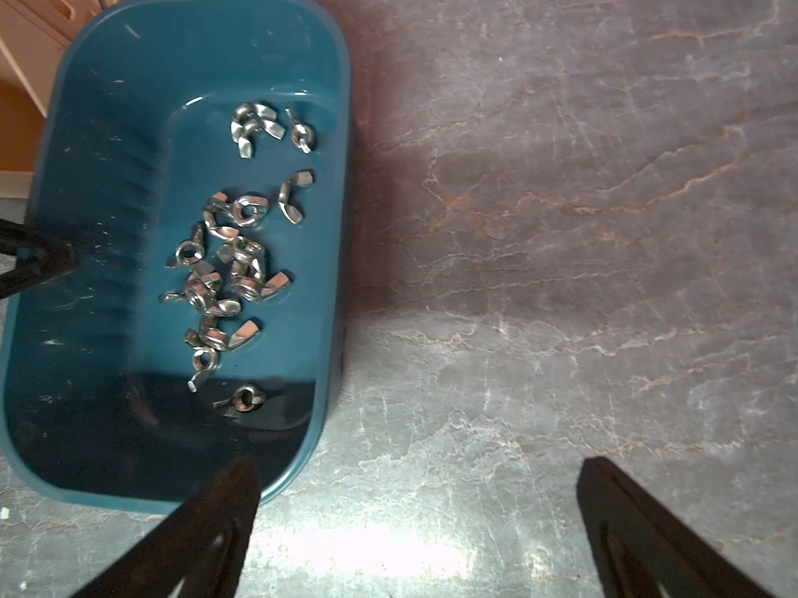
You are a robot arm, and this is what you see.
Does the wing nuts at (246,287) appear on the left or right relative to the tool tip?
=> Going by the photo, left.
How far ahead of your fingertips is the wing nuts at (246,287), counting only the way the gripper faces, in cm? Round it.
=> 13cm in the pointing direction.
